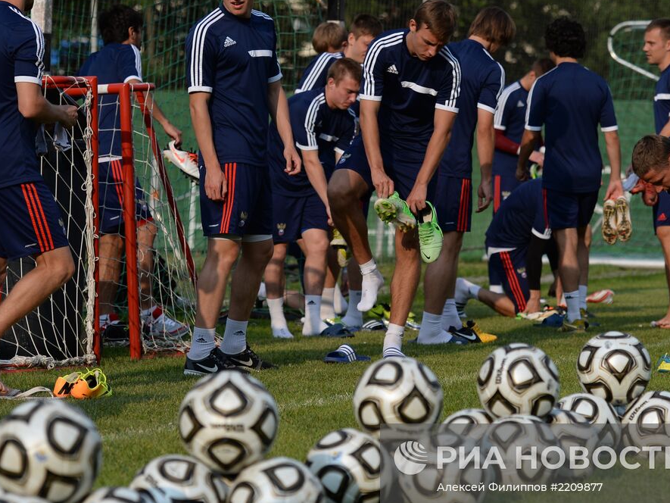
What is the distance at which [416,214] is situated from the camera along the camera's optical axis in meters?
13.7

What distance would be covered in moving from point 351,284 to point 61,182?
181 inches

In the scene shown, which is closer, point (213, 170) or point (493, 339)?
point (213, 170)

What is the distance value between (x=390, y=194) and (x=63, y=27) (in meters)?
14.4

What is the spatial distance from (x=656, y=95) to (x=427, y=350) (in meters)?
4.56

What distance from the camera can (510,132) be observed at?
22696 millimetres

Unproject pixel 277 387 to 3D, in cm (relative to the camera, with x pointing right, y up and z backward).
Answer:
(-31, -72, -1204)

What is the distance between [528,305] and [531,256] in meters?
0.73

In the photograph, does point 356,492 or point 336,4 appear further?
point 336,4

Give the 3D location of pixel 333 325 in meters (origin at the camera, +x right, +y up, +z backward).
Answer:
(-0.01, -0.57, -17.49)

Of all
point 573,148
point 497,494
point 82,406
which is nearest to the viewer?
point 497,494

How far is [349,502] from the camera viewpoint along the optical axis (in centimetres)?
729

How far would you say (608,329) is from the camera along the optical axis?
18619 mm

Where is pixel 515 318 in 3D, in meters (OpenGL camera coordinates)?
(1.65, -0.61, -20.51)

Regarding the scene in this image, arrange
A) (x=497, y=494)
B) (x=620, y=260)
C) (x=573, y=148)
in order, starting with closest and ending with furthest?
(x=497, y=494) → (x=573, y=148) → (x=620, y=260)

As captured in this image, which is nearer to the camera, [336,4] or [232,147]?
[232,147]

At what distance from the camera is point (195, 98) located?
41.4 ft

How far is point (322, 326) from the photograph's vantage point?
1770cm

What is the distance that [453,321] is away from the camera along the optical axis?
1724 centimetres

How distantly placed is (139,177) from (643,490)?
425 inches

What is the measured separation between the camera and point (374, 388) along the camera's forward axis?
26.6ft

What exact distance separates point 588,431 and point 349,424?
1.87 m

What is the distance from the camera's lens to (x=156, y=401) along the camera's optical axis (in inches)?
441
